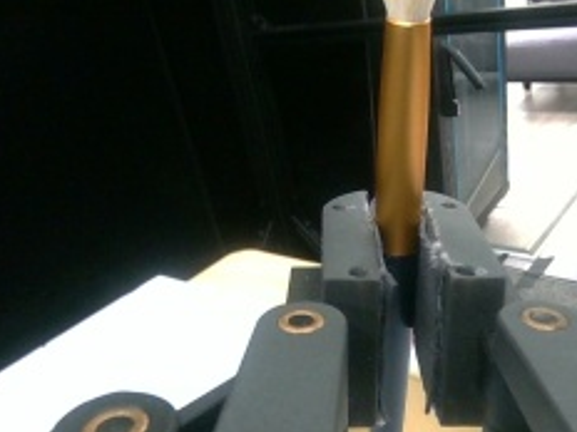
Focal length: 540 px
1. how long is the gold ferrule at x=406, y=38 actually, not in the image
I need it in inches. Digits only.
1.7
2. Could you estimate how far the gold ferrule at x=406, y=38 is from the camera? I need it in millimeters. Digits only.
95
